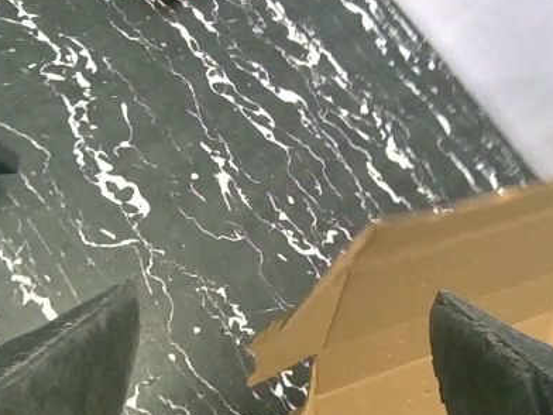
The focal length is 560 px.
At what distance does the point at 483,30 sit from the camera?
77.3 cm

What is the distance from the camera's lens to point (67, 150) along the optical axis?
15.46 inches

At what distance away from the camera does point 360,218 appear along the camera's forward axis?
522 mm

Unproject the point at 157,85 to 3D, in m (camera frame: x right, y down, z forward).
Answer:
(-0.099, -0.101, 0.466)

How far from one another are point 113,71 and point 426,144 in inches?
14.35

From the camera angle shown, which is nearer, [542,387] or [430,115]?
[542,387]

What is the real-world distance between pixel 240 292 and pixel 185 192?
0.09 m

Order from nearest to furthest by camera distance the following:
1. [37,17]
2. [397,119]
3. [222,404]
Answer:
[222,404] → [37,17] → [397,119]

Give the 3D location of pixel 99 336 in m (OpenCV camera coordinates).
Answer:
(-0.039, 0.028, 0.121)

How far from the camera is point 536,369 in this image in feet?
0.29

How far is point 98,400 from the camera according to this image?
0.12 m

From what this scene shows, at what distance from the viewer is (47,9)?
0.44 metres

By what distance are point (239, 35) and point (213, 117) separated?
0.389ft

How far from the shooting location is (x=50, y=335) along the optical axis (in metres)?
0.10

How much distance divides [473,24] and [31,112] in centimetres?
62.0

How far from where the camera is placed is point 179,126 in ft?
1.50

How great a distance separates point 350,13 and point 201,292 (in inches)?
17.58

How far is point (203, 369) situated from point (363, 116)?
13.58 inches

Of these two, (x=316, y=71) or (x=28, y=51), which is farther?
(x=316, y=71)

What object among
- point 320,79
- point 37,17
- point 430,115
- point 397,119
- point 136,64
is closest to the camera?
point 37,17

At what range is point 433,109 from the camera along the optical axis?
2.265 ft

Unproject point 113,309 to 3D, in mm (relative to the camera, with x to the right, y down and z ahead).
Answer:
(-38, 24, 130)
